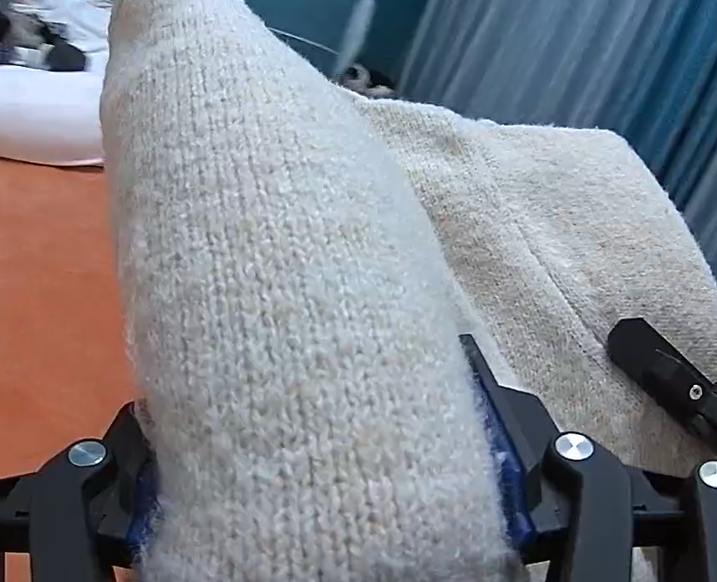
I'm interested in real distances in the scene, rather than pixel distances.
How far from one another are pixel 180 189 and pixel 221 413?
0.147ft

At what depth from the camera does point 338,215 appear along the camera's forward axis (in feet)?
0.321

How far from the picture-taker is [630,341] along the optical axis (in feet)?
0.558

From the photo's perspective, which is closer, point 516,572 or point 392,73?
point 516,572

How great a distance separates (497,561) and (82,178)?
1.076 m

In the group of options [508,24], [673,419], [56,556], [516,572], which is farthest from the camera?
[508,24]

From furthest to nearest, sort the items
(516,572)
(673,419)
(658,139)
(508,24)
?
(508,24)
(658,139)
(673,419)
(516,572)

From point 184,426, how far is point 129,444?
0.016m

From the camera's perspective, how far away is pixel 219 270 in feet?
0.291

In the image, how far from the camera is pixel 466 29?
2.120m

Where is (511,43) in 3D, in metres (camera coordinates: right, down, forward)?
(0.665, -1.031, 1.943)

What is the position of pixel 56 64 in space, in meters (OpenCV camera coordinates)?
(-0.691, -0.497, 0.946)

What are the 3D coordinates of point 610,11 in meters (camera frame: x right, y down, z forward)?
(0.977, -1.014, 1.571)

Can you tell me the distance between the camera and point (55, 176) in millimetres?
890

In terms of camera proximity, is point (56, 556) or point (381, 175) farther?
point (381, 175)

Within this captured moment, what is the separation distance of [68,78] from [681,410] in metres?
1.172

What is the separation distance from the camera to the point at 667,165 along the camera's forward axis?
1476mm

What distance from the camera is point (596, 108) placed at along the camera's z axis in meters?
1.664

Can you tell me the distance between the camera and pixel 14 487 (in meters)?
0.074

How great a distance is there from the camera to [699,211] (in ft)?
4.600

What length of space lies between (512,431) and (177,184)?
0.081m

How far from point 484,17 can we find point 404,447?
2.393 metres

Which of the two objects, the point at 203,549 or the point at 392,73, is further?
the point at 392,73
